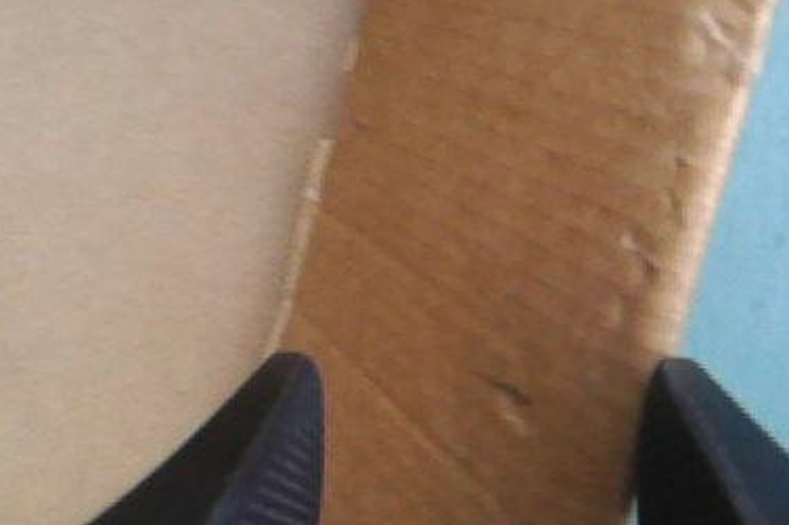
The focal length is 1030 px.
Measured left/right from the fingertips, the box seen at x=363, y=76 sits 2.3 cm to the left.
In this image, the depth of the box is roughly 20.1 cm.
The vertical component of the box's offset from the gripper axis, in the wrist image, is 1.7 cm up.
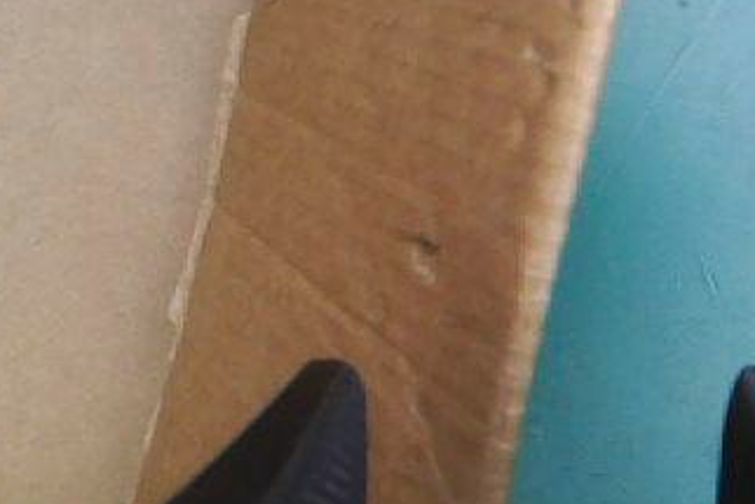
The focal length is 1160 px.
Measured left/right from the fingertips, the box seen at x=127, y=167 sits 8.2 cm to the left.
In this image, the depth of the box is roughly 23.1 cm.
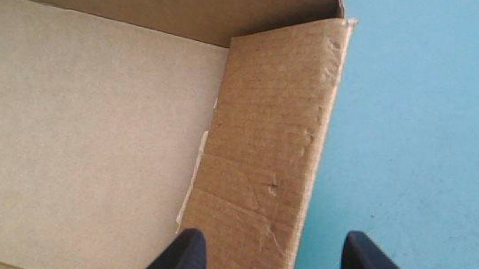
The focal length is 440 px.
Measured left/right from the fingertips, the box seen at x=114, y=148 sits 10.3 cm to the left.
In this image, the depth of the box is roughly 29.4 cm.
